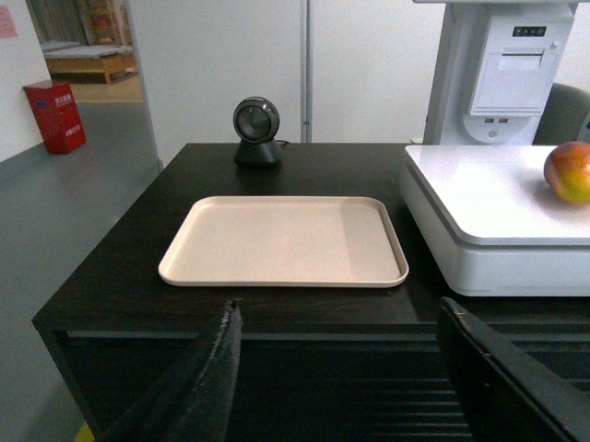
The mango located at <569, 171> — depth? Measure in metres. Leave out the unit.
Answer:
0.402
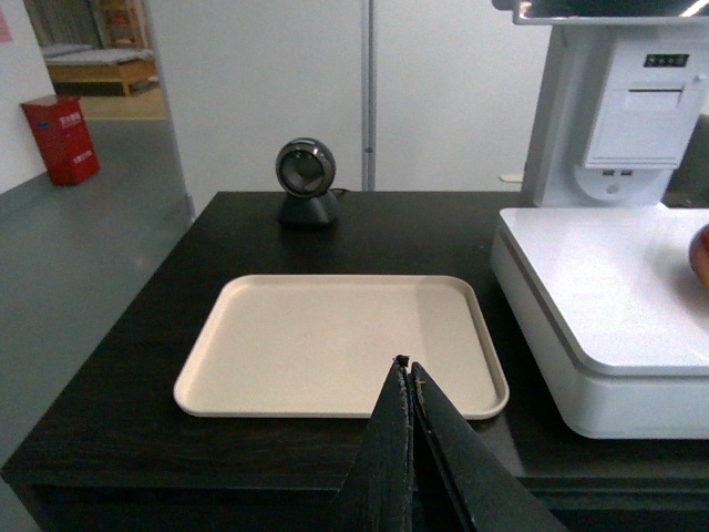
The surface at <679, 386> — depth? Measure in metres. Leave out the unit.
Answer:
0.326
